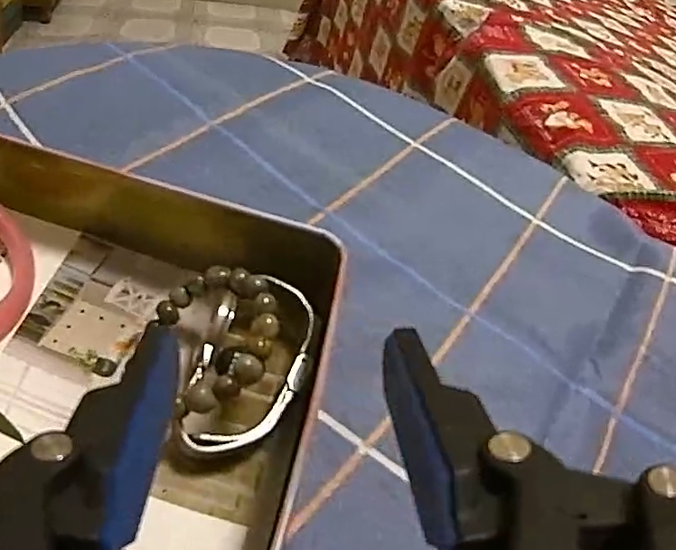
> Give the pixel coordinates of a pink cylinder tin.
There isn't a pink cylinder tin in this view.
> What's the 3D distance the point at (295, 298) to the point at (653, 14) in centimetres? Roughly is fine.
approximately 150 centimeters
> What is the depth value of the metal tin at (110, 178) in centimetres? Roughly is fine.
approximately 20 centimeters
